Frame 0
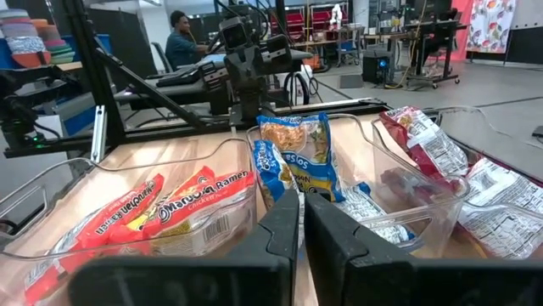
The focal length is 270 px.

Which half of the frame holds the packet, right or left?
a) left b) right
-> b
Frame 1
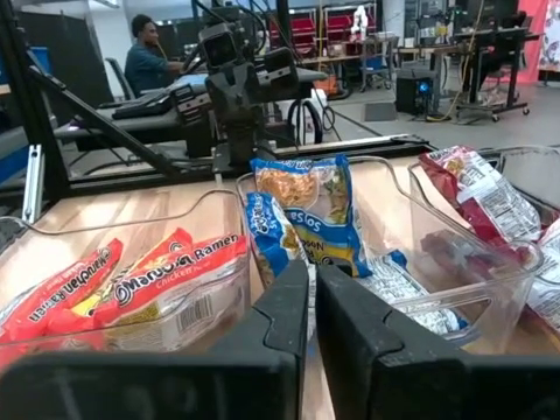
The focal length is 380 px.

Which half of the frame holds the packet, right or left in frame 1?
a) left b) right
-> b
